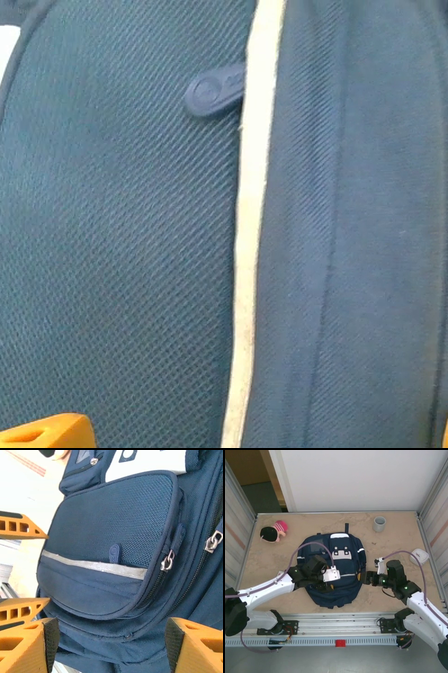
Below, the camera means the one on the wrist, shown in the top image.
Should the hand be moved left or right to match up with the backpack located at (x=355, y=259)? Right, that's it.
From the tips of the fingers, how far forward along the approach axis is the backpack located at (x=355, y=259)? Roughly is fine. Roughly 3 cm.
